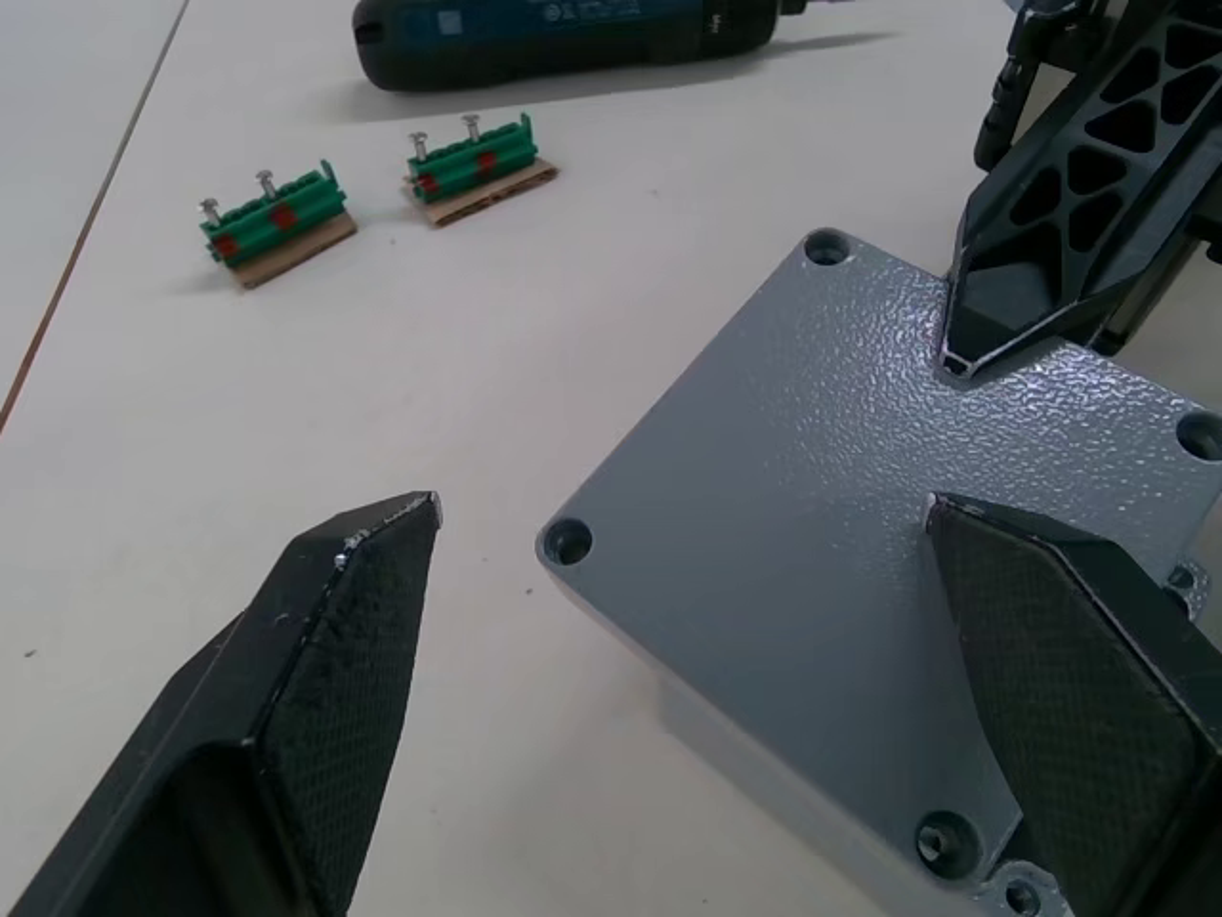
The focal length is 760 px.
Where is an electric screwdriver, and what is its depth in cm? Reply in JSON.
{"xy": [413, 42], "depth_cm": 28.8}
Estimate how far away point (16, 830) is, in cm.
15.9
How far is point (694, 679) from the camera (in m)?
0.103
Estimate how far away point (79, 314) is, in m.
0.251
